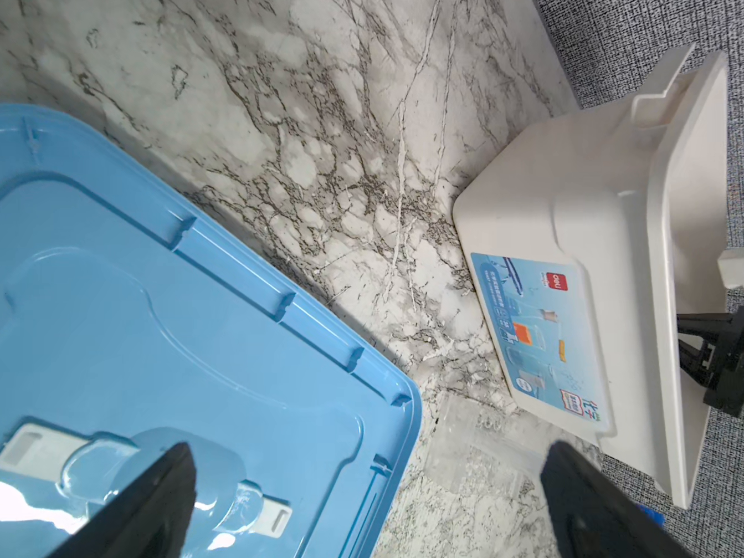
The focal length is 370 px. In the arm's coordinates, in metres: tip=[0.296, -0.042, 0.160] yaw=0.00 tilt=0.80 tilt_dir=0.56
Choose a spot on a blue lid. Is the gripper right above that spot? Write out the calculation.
Blue lid: at (55, 328)
Spot straight below the gripper: (186, 336)
Error right in the picture ≈ -0.055 m
Error up in the picture ≈ 0.014 m
Picture right, in the arm's axes = (cos(yaw), sin(yaw)) = (cos(0.00), sin(0.00)) = (1.000, 0.000)
Picture up, in the arm's axes = (-sin(yaw), cos(yaw)) = (0.000, 1.000)
Move = error right × picture right + error up × picture up = -0.055 × (1.000, 0.000) + 0.014 × (0.000, 1.000) = (-0.055, 0.014) m
New position = tip + move = (0.296, -0.042) + (-0.055, 0.014) = (0.241, -0.028) m
Length of the move = √((-0.055)² + 0.014²) = 0.057 m
Lined up (within 0.02 m)? 0.057 ≥ 0.02, so no
